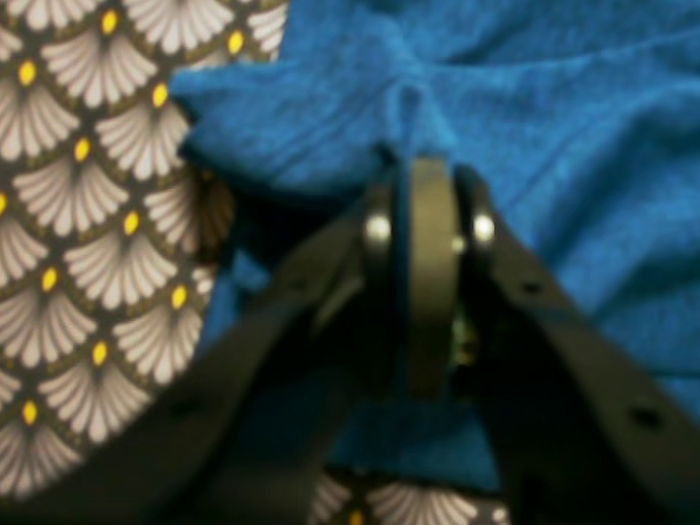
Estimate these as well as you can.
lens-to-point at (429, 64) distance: 0.16 m
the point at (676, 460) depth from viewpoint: 0.05 m
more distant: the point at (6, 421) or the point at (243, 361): the point at (6, 421)
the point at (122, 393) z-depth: 0.18 m
